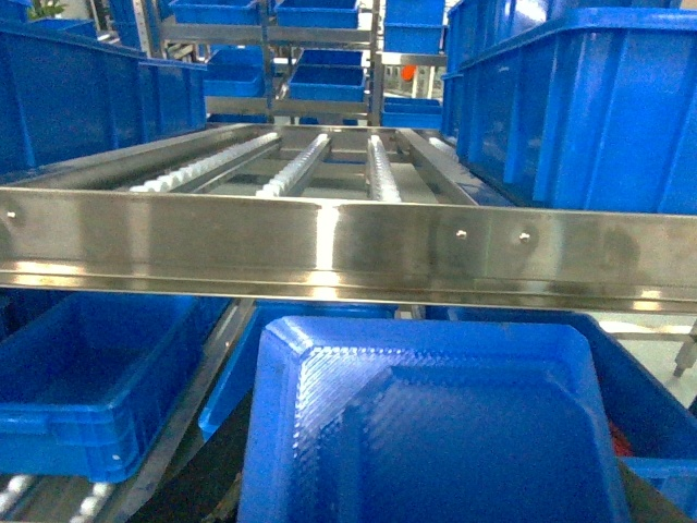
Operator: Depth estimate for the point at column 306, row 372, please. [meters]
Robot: 0.069 m.
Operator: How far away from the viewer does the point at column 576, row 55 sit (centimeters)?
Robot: 35.2 cm.
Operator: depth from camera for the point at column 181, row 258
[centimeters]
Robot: 40.5 cm.
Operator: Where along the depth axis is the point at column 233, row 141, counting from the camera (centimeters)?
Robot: 109.9 cm.
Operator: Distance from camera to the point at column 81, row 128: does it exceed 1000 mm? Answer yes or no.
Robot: No.
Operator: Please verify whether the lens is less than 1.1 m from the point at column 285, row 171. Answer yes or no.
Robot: Yes.
